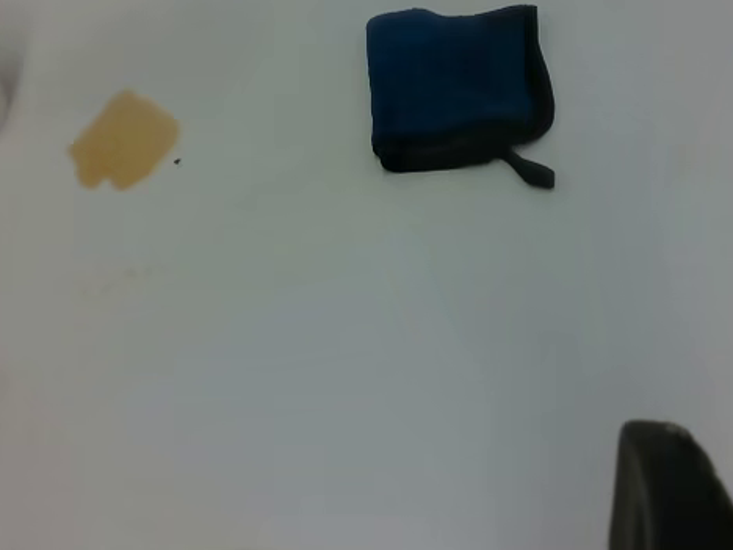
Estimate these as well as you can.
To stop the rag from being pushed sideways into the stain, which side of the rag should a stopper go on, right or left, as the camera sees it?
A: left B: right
A: left

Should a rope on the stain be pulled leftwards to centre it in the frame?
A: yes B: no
B: no

